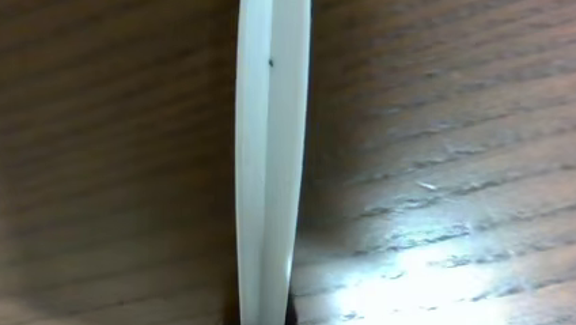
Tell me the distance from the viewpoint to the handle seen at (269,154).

7.9 cm.

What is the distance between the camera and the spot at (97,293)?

9.0 cm.

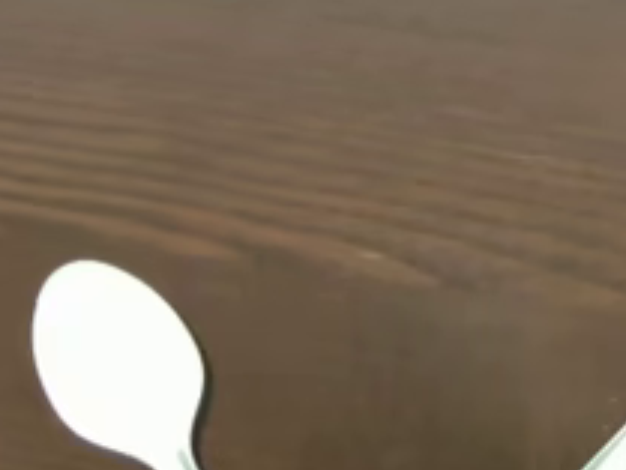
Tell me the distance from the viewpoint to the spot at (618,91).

36.5 cm.

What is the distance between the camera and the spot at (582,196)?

32.1 cm.

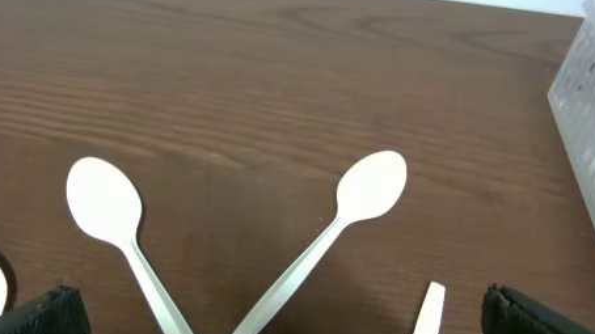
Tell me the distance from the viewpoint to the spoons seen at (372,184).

28.1 cm.

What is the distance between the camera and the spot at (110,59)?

37.2 cm.

